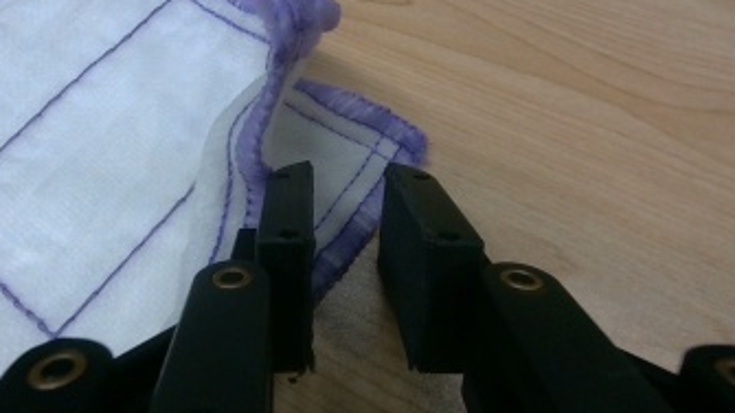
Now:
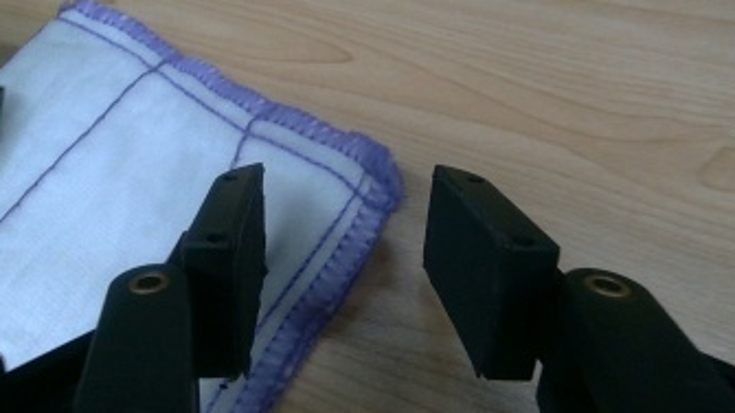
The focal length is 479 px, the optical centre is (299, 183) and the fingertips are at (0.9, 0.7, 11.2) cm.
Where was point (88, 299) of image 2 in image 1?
[120, 211]
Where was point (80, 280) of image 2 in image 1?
[108, 192]
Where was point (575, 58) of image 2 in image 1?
[638, 26]
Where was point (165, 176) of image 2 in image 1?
[197, 95]
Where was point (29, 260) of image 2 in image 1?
[53, 170]
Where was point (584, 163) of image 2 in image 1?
[642, 125]
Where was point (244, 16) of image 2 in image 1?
out of view
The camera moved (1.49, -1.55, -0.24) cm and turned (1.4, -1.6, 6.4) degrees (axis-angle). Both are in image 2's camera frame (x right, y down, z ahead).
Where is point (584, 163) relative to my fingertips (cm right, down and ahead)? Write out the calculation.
Same point in image 1: (642, 125)
Lens distortion: small
Without the rotation = (642, 125) rotated by (-1.4, 1.6, -6.4) degrees = (653, 97)
Disparity in x = 653 - 584 = 69 px
Pixels from centre = 653 - 299 = 354 px
Depth = (focal length · move right - pixels from centre · move ahead) / disparity = (479 · 1.49 - 354 · (-0.24)) / 69 = (713.71 - (-84.96)) / 69 = 798.67 / 69 = 11.6 cm
Right of the camera = (x - centre x) · depth / focal length = (584 - 299) · 11.6 / 479 = 6.9 cm
Down from the camera = (y - centre y) · depth / focal length = (163 - 183) · 11.6 / 479 = -0.5 cm
From the fingertips = (right, down, depth) - fingertips = (6.9, -0.5, 11.6) - (0.9, 0.7, 11.2) = (6.0, -1.2, 0.4) cm
Between the fingers? no
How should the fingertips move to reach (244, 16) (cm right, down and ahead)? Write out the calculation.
Same point in image 1: out of view, so can't triangulate
Depth ≈ 17.0 cm
Right of the camera = (x - centre x) · depth / focal length = (244 - 299) · 17.0 / 479 = -2.0 cm
Down from the camera = (y - centre y) · depth / focal length = (16 - 183) · 17.0 / 479 = -5.9 cm
From the fingertips = (right, down, depth) - fingertips = (-2.0, -5.9, 17.0) - (0.9, 0.7, 11.2) = (-2.9, -6.6, 5.8) cm
Between the fingers? no
